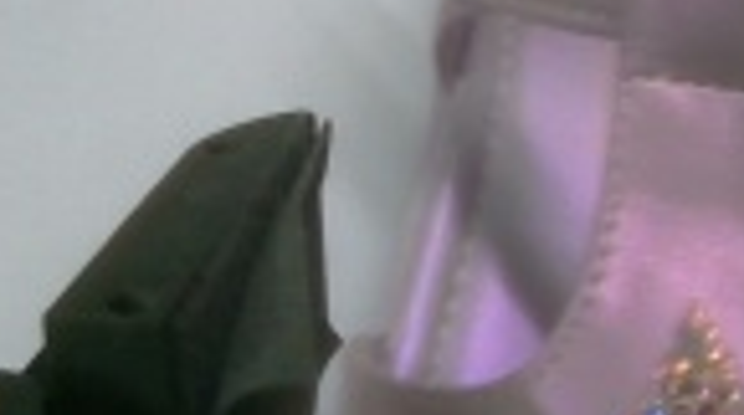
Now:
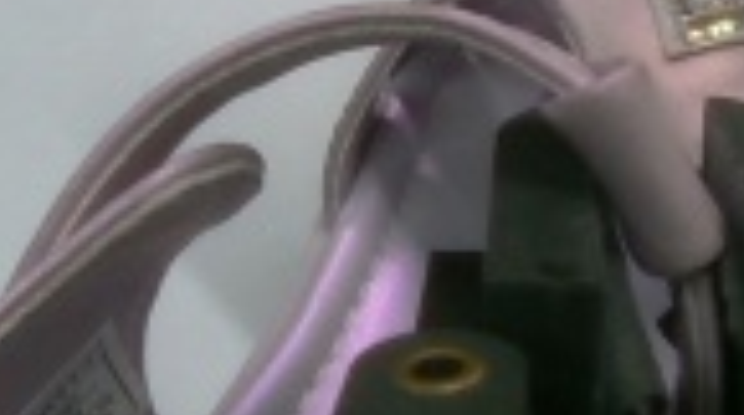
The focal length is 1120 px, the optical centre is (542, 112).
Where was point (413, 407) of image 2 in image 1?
on the gripper
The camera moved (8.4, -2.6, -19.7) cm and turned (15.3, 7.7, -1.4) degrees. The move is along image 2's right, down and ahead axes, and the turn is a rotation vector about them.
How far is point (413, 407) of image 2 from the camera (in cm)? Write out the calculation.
Match in image 1: it moves with the camera, so can't triangulate
Depth by eye ~ 6.6 cm
